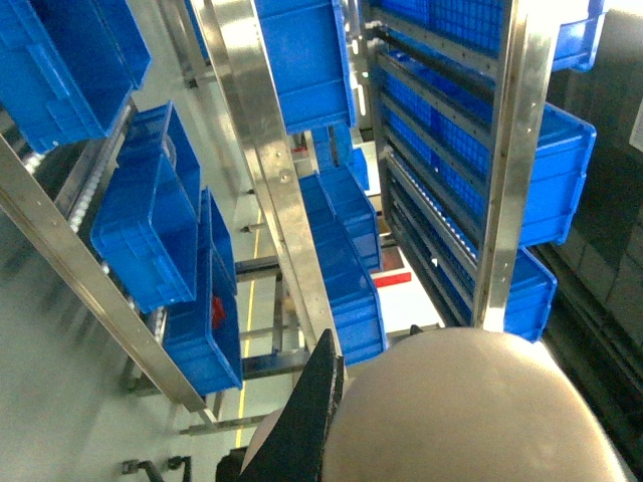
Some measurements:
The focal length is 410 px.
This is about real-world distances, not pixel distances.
Point [374, 318] is how far from point [529, 202]?
=> 56.8 cm
Point [255, 119] is how far from point [531, 18]?
=> 57.5 cm
Point [87, 17] is how far from point [55, 201]?
=> 55.1 cm
Is point [87, 17] further back in the scene than point [55, 201]?
=> yes
As seen in the photo, which lies farther from the camera: point [415, 118] or point [529, 202]?
=> point [415, 118]
Point [374, 318] farther than point [255, 119] by?
=> 47.8 cm
